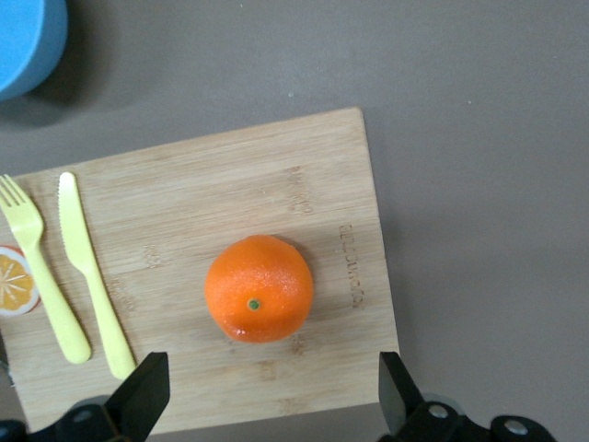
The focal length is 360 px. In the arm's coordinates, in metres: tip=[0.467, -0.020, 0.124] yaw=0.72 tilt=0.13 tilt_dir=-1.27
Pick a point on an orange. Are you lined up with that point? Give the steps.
Orange: pixel (259, 284)
Spot straight below the gripper: (287, 299)
Error right in the picture ≈ -0.018 m
Error up in the picture ≈ 0.012 m
Picture right, in the arm's axes = (cos(yaw), sin(yaw)) = (cos(0.72), sin(0.72)) = (0.752, 0.659)
Picture up, in the arm's axes = (-sin(yaw), cos(yaw)) = (-0.659, 0.752)
Move = error right × picture right + error up × picture up = -0.018 × (0.752, 0.659) + 0.012 × (-0.659, 0.752) = (-0.021, -0.003) m
New position = tip + move = (0.467, -0.020) + (-0.021, -0.003) = (0.446, -0.023) m
Distance to move = √((-0.021)² + (-0.003)²) = 0.021 m
Lined up (within 0.02 m)? 0.021 ≥ 0.02, so no
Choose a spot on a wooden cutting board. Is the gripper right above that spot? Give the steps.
Wooden cutting board: pixel (167, 206)
Spot straight below the gripper: (287, 299)
Error right in the picture ≈ -0.096 m
Error up in the picture ≈ 0.055 m
Picture right, in the arm's axes = (cos(yaw), sin(yaw)) = (cos(0.72), sin(0.72)) = (0.752, 0.659)
Picture up, in the arm's axes = (-sin(yaw), cos(yaw)) = (-0.659, 0.752)
Move = error right × picture right + error up × picture up = -0.096 × (0.752, 0.659) + 0.055 × (-0.659, 0.752) = (-0.108, -0.022) m
New position = tip + move = (0.467, -0.020) + (-0.108, -0.022) = (0.359, -0.042) m
Distance to move = √((-0.108)² + (-0.022)²) = 0.110 m
Lined up (within 0.02 m)? 0.110 ≥ 0.02, so no
